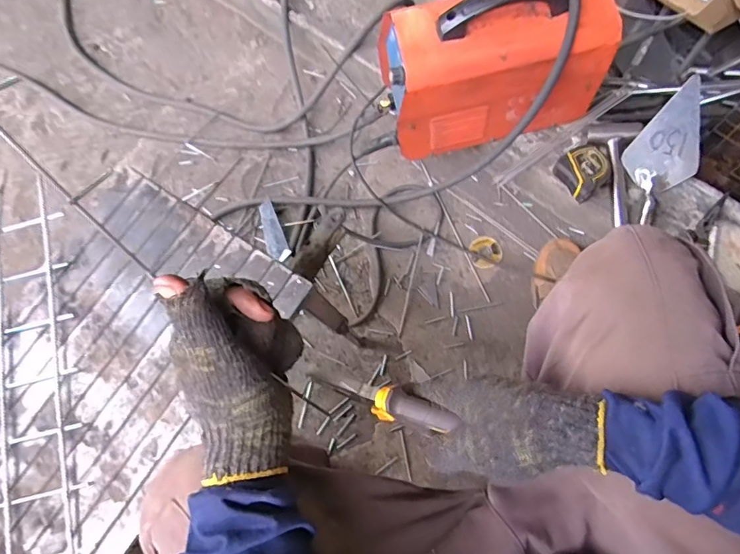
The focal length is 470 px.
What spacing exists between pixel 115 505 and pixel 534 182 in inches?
30.42

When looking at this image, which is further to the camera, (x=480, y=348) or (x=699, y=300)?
(x=480, y=348)

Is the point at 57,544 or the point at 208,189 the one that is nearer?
the point at 57,544

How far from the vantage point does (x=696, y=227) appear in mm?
736

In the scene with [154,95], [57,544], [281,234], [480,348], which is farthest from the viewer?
[154,95]

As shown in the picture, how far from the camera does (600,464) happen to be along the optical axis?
29.9 centimetres

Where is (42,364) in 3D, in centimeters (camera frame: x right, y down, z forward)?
(-32.3, 8.9, 49.8)

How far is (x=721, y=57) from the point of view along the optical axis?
4.040 ft

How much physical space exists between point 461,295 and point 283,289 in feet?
1.500

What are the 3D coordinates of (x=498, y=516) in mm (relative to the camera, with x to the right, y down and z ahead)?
(115, 212, 398)

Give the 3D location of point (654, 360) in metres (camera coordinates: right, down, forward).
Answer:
(0.212, 0.062, 0.329)

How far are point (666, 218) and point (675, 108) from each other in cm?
17.3

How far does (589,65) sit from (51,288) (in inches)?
28.91

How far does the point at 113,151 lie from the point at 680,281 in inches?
42.02

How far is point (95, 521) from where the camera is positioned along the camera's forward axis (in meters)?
0.451

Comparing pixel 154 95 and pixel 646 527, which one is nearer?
pixel 646 527

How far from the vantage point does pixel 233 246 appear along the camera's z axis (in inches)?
19.92

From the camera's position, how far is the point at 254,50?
107.0 cm

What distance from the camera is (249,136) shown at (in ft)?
3.313

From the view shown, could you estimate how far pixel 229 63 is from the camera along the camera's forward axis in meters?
1.069

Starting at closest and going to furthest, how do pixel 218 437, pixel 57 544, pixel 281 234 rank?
pixel 218 437 < pixel 57 544 < pixel 281 234

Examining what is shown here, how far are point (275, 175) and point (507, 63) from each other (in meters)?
0.509

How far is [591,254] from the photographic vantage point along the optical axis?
0.369 metres
